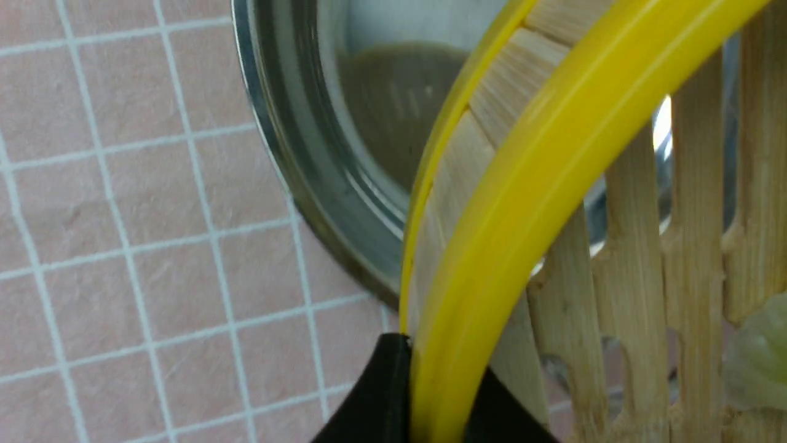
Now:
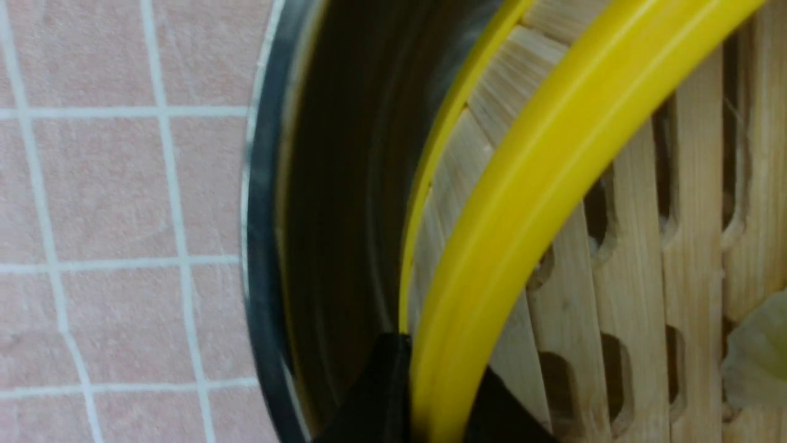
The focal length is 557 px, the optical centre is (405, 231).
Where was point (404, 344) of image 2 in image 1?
on the gripper
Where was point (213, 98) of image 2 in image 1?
[196, 18]
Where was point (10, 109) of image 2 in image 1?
[62, 39]
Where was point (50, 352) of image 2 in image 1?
[102, 217]
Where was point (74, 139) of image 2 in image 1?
[105, 55]
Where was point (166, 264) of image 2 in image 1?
[178, 139]
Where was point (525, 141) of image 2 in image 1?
moved
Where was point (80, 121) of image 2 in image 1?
[109, 43]
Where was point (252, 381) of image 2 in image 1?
[252, 225]
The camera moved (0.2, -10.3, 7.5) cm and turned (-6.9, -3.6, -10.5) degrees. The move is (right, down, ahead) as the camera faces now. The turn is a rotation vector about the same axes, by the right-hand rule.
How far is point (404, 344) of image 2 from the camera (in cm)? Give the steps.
Match in image 1: it moves with the camera, so can't triangulate
Depth by eye ≈ 11.0 cm
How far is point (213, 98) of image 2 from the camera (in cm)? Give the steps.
Match in image 1: (196, 18)
Lens distortion: small
With the camera's turn undone = (196, 18) rotated by (6.9, 3.6, 10.5) degrees = (274, -91)
Disparity in y = -91 - 98 = -189 px
Pixels from centre = -91 - 231 = -322 px
Depth = (focal length * move down - pixels from centre * move ahead) / disparity = (557 * (-10.3) - (-322) * 7.5) / (-189) = (-5737.1 - (-2415)) / (-189) = -3322.1 / (-189) = 17.6 cm
